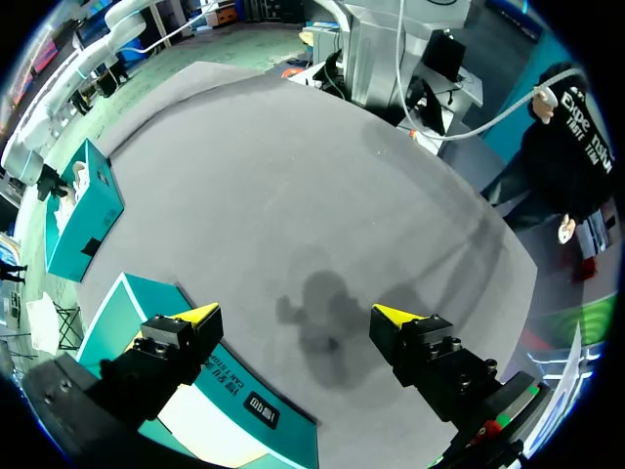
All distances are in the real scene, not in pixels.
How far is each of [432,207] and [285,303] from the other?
0.348m

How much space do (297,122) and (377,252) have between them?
0.355 m

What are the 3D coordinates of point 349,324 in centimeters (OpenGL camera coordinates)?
(7.1, -14.9, -31.0)

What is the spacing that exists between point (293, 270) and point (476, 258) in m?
0.395

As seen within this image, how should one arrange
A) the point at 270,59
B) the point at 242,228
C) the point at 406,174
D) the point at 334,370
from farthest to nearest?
the point at 270,59 > the point at 406,174 > the point at 242,228 > the point at 334,370

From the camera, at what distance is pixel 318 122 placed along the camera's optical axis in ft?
1.489

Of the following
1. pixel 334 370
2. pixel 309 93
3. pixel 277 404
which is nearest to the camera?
pixel 277 404

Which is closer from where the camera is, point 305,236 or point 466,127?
point 305,236

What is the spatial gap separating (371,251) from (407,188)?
0.166 metres

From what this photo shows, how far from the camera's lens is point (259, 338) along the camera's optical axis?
0.304 m

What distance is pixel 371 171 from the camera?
1.325ft

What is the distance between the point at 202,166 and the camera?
16.53 inches

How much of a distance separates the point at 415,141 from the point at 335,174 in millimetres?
253

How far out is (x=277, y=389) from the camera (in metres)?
0.273

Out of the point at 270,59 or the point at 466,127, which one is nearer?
the point at 466,127

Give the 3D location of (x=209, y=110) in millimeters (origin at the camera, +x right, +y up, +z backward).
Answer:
(-288, 369, -493)

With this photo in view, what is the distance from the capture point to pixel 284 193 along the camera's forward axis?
389mm

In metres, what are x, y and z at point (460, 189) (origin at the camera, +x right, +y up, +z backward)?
(0.378, 0.109, -0.392)

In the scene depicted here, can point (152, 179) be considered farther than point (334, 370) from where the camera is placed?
Yes

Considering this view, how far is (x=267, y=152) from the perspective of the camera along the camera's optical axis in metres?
0.425

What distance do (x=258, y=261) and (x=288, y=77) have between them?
1.859 m

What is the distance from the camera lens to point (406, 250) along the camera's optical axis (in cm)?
34.9

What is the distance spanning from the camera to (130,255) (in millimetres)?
351
